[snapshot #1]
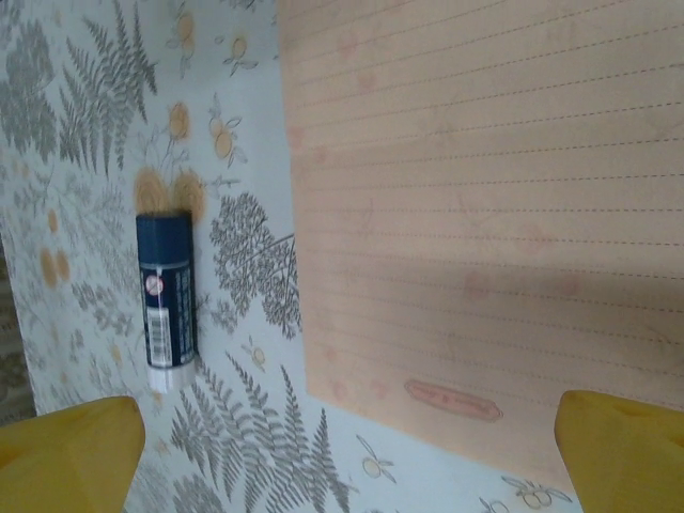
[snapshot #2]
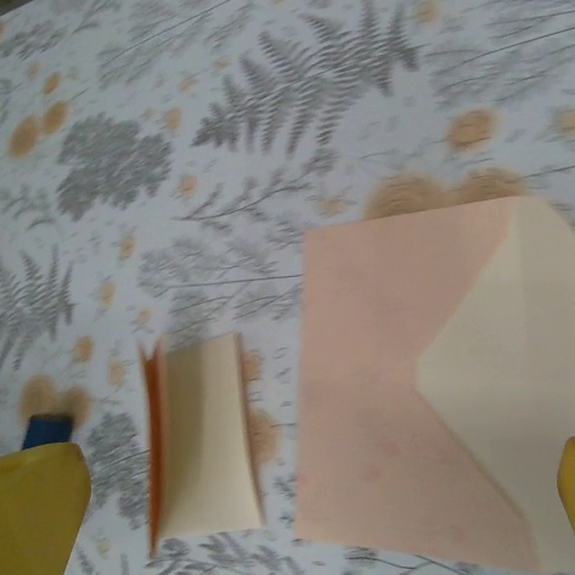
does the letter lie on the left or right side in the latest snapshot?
left
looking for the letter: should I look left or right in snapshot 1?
right
